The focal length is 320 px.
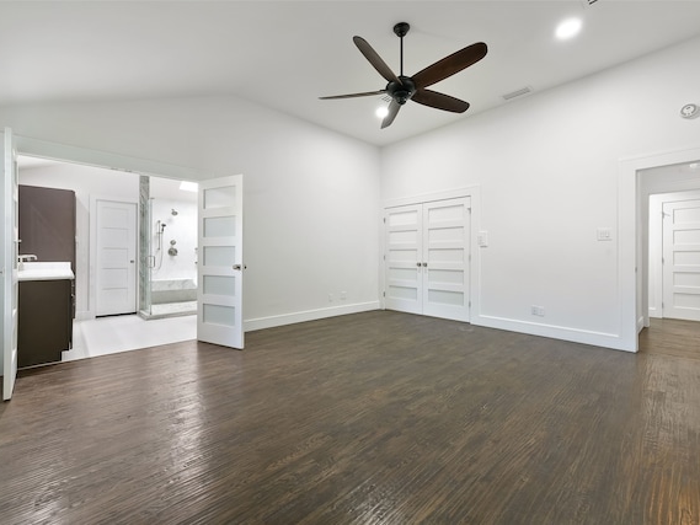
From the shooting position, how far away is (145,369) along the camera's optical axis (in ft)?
10.2

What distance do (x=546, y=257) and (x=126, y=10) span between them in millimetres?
4875

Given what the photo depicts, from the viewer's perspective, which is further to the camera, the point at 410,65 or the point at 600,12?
the point at 410,65

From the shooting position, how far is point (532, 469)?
5.21 feet

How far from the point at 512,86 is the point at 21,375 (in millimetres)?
6112

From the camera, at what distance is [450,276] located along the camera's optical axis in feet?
17.3

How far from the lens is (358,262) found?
20.1 ft

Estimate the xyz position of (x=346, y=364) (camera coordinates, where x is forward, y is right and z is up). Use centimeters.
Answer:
(317, -3, -101)

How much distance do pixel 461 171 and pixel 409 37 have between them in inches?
96.3

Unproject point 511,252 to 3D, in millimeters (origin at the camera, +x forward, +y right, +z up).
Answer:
(4515, 2304, 139)

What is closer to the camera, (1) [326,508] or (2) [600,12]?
(1) [326,508]

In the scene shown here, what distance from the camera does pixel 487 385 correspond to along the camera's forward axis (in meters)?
2.62

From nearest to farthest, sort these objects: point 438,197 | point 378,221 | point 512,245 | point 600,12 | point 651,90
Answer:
point 600,12, point 651,90, point 512,245, point 438,197, point 378,221

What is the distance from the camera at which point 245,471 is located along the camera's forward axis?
5.25 ft

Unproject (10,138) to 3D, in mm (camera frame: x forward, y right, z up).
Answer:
(2399, -2478, 908)

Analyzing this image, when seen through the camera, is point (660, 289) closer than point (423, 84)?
No

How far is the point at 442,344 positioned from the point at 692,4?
385 centimetres

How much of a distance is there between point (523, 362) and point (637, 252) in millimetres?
2110

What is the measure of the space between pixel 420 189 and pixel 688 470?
15.7 ft

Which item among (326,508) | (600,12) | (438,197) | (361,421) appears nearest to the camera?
(326,508)

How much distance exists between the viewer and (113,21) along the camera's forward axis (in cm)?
231

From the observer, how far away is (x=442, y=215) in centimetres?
538

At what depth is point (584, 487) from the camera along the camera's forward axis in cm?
145
